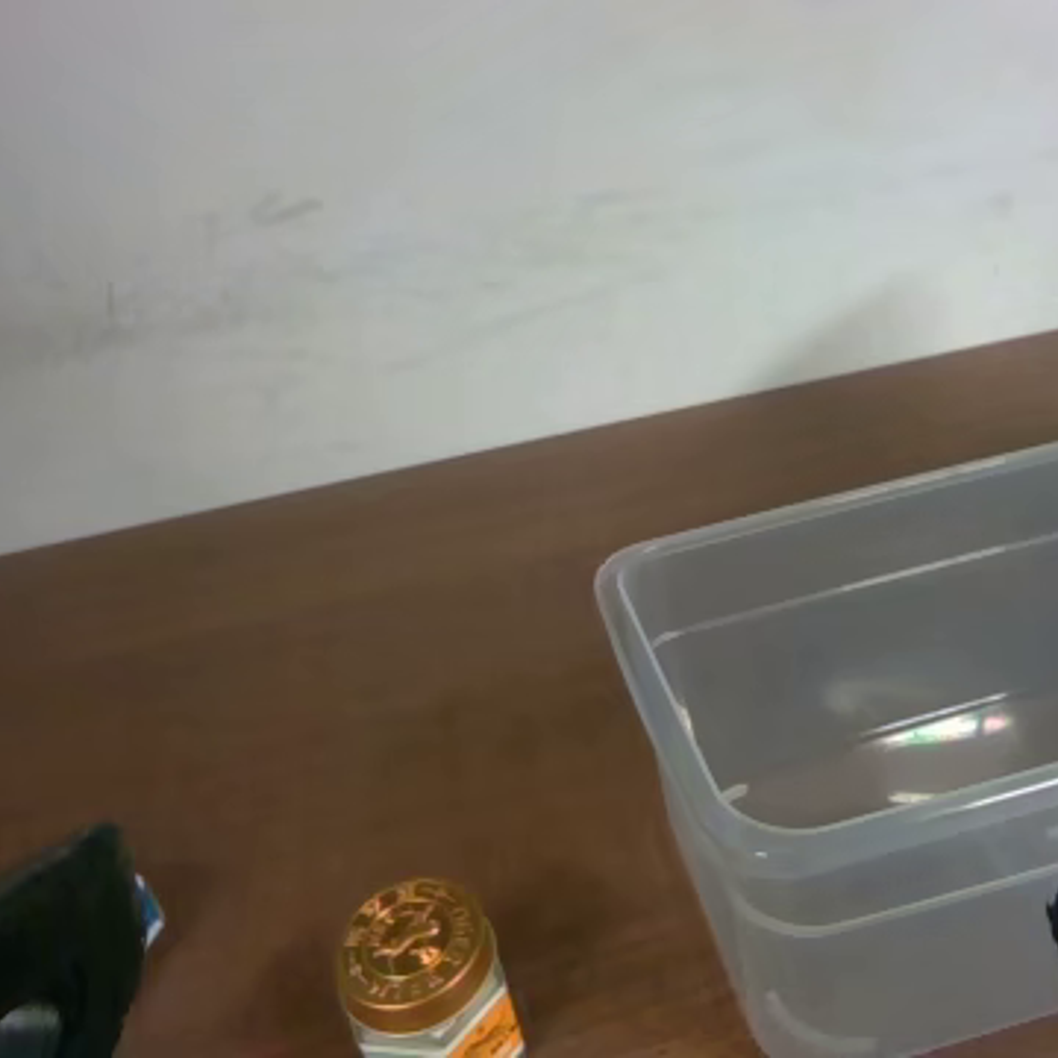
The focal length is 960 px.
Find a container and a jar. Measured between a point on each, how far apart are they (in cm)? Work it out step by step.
Container: pixel (968, 650), depth ≈ 34.2 cm
Jar: pixel (418, 959), depth ≈ 23.3 cm
Offset in the image plane ≈ 18.6 cm
Depth offset = 34.2 - 23.3 = 10.9 cm
Straight-line distance = √(offset in the image plane² + depth offset²) = √(18.6² + 10.9²) = 21.6 cm
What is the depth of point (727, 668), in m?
0.32
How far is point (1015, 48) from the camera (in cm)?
59.1
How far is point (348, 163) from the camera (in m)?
0.54
